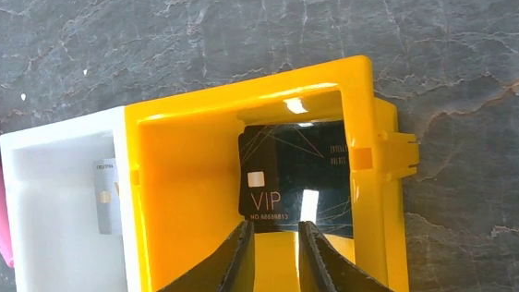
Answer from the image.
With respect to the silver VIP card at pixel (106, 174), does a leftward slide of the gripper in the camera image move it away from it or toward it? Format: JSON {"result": "toward it"}
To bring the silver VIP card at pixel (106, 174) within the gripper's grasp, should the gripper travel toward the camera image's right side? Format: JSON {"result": "no"}
